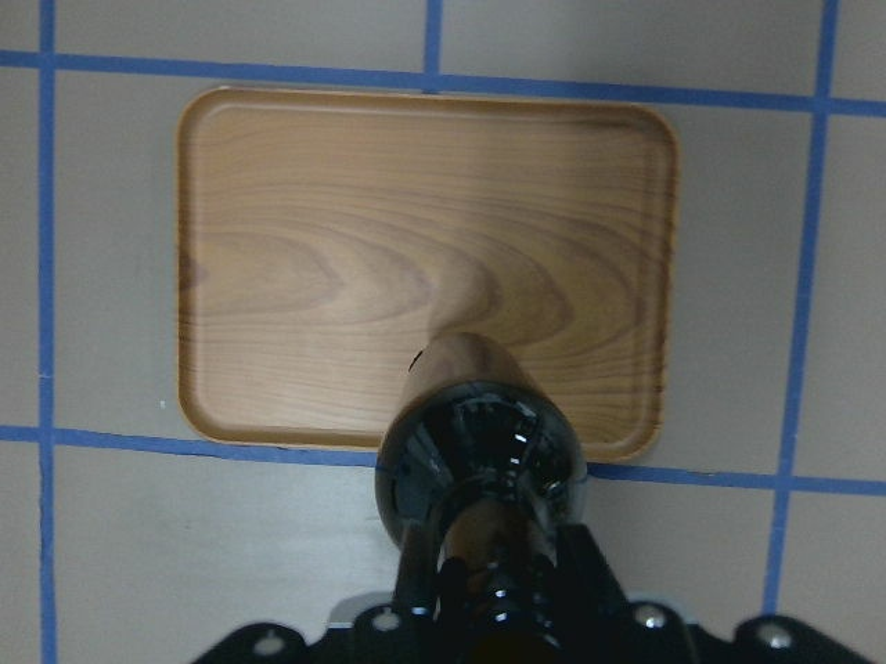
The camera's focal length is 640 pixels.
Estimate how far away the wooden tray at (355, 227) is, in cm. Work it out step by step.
Real size ≈ 31.0 cm
Edge pixels: (179, 262), (668, 284)
Size in the image = √((668 − 179)² + (284 − 262)²) = 489 px
Distance = focal length × real size ÷ size in the image = 640 × 31.0 ÷ 489 = 40.6 cm
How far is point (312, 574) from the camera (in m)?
0.43
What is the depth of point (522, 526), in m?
0.16
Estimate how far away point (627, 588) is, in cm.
42.4
